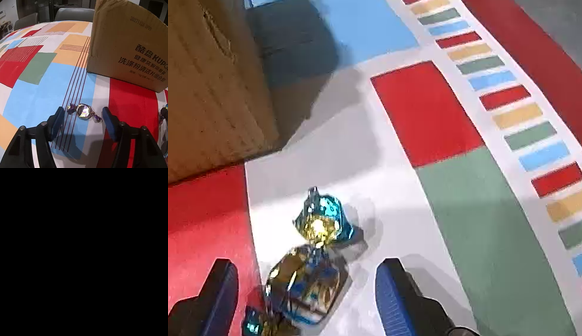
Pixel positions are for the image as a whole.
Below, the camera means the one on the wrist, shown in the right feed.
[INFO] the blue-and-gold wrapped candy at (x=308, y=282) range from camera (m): 0.11
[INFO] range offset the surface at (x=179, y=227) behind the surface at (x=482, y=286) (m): 0.02
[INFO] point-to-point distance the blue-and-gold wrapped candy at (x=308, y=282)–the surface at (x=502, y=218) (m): 0.08
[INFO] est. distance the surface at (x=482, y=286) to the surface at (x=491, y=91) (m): 0.10
